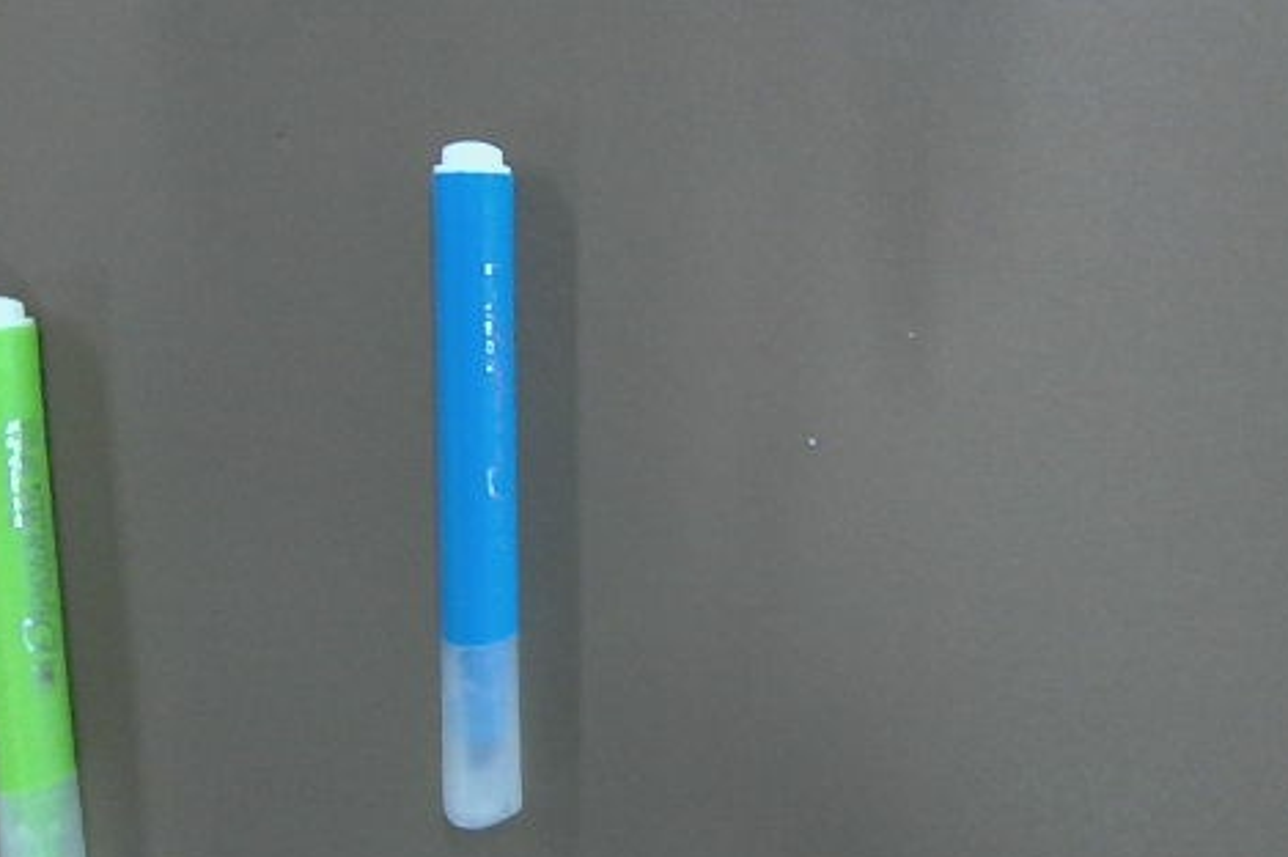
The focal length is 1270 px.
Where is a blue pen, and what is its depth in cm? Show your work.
Position in the image: (470, 177)
Opposite edges: (471, 141), (484, 825)
Size in pixels = √((484 − 471)² + (825 − 141)²) = 684 px
Physical size ≈ 13.5 cm
Distance = focal length × physical size ÷ size in pixels = 1270 × 13.5 ÷ 684 = 25.1 cm
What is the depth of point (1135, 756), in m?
0.255
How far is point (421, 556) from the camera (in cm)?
25.9
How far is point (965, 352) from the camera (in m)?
0.254
